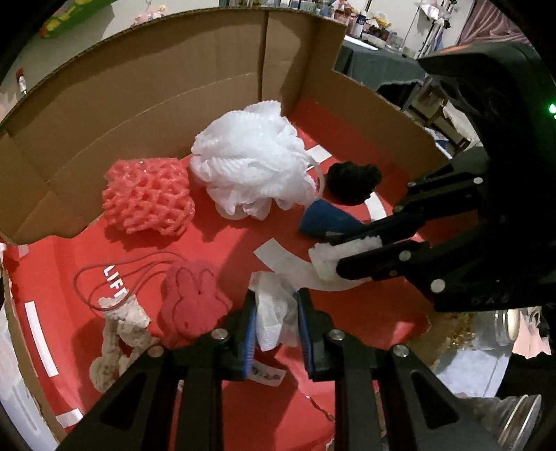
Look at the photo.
1. Check whether the distance from the camera to the crumpled white tissue seen at x=271, y=312 exceeds 20 centimetres.
No.
2. how much behind the point at x=393, y=339 is the black fuzzy ball seen at x=354, y=182
Give it in cm. No need to be exact. Tell me briefly.
Depth difference is 3 centimetres.
3. How far back from the lens is the point at x=336, y=240 (cm)? No need to be exact. Tell me briefly.
It's 15 centimetres away.
4. How much distance lies between the cardboard box seen at x=215, y=90 and the point at x=336, y=240, point to point (cm)? No need to be exact. Tell me briefly.
They're about 16 centimetres apart.
5. How far does the point at x=243, y=134 sit from the black fuzzy ball seen at x=354, y=182 (cm)? No need to be exact. Tell me briefly.
Just about 10 centimetres.
6. How far apart, point to point, are the blue roll seen at x=327, y=222 and the crumpled white tissue seen at x=271, y=312 (cm)? No need to be exact. Tell me briefly.
Looks like 8 centimetres.
7. Give an estimate of the distance between the point at x=424, y=107 and the point at x=211, y=117. Give it in cm. No need to be exact. Tell me briefly.
approx 277 centimetres
8. hey which is further back, the point at x=211, y=117 or the point at x=214, y=133
Tell me briefly.
Probably the point at x=211, y=117.
